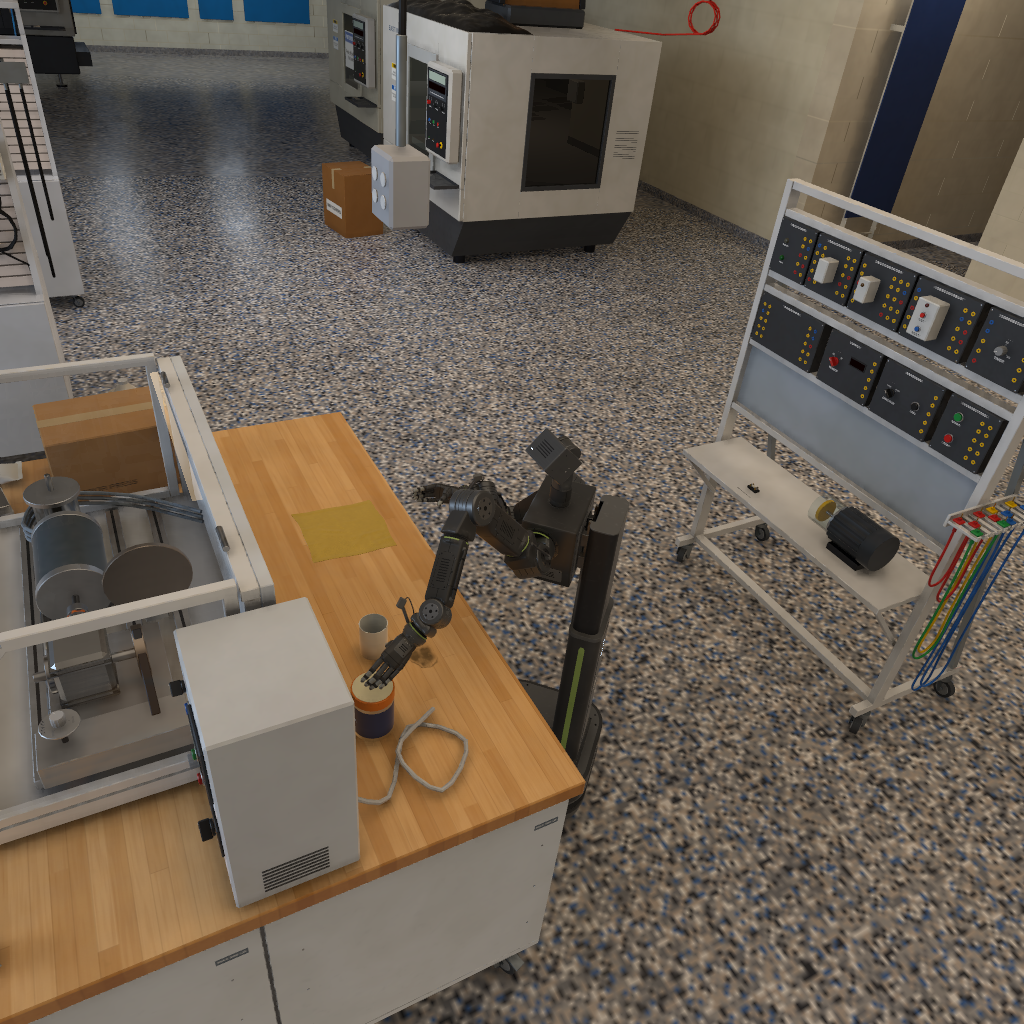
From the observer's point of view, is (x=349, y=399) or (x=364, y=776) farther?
(x=349, y=399)

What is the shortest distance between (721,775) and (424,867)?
1.684 m

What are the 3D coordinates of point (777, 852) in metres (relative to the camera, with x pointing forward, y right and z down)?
(2.972, 0.979, 1.255)

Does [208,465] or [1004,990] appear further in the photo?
[1004,990]

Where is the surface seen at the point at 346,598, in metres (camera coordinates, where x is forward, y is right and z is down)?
(2.493, -0.512, 0.267)

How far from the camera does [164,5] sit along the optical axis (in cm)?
1588.3

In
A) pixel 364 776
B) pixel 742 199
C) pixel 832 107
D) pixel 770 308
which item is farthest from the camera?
pixel 742 199

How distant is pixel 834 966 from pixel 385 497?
7.188 ft

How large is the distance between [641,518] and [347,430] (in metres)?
1.971

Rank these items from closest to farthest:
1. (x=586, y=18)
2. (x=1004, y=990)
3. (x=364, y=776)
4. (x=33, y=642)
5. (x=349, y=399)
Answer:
1. (x=33, y=642)
2. (x=364, y=776)
3. (x=1004, y=990)
4. (x=349, y=399)
5. (x=586, y=18)

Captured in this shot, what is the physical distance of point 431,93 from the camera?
6875 mm

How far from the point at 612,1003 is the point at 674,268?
7.158 meters

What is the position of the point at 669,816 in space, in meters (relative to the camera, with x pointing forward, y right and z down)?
(3.055, 0.597, 1.154)

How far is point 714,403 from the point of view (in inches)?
231.43

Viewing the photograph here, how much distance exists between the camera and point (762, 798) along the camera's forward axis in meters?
3.157

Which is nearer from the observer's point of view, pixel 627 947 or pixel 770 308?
pixel 627 947

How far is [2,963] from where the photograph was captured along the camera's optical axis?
157.2 centimetres

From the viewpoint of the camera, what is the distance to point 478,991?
2.493 meters

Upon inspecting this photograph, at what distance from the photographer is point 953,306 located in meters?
2.718

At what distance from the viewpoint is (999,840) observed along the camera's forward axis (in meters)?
3.098

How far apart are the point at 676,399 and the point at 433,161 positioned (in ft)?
11.185

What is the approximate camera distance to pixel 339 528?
2.771 metres

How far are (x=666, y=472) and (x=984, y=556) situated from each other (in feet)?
7.774
